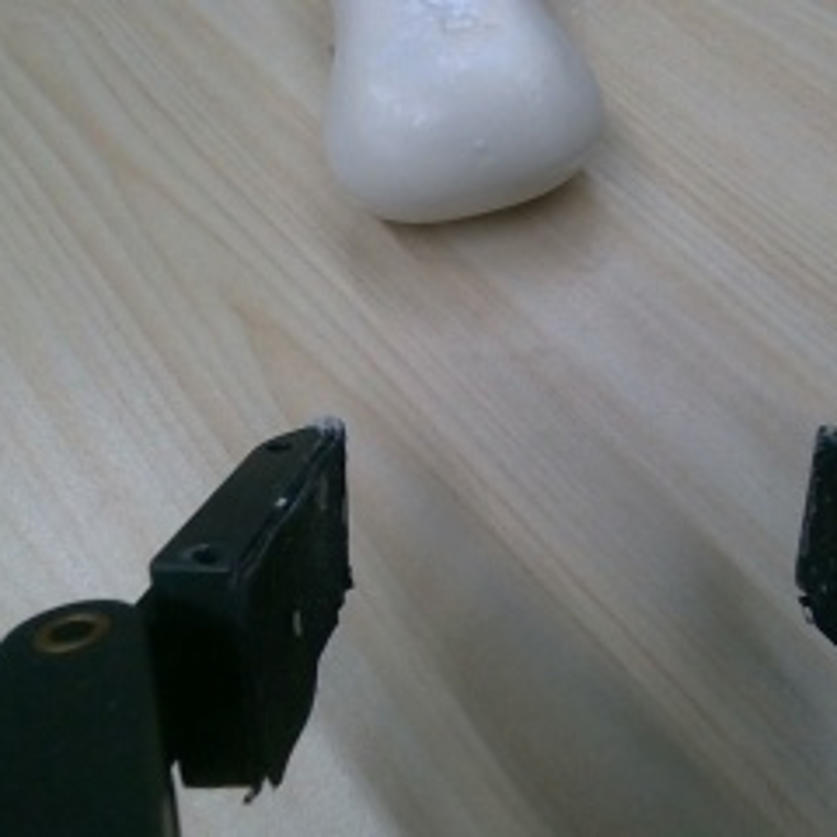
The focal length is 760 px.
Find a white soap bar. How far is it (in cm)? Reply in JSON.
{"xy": [462, 120], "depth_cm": 12.8}
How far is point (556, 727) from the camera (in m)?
0.120
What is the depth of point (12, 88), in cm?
17.4
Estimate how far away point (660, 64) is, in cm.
16.3
